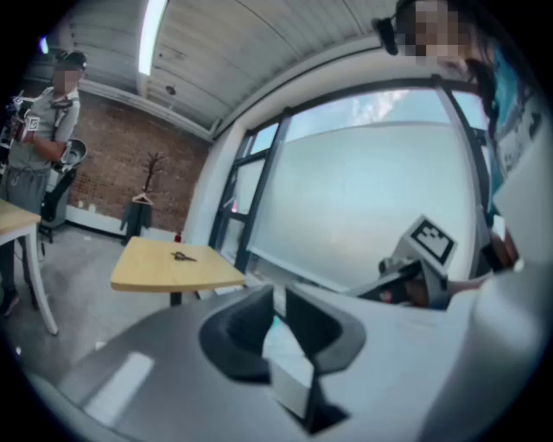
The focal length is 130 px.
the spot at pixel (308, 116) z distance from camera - 126.6 cm
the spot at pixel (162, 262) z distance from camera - 51.7 cm
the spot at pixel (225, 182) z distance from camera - 200.6 cm
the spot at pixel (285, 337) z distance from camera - 65.7 cm
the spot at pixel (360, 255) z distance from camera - 70.2 cm
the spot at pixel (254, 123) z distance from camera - 186.7 cm
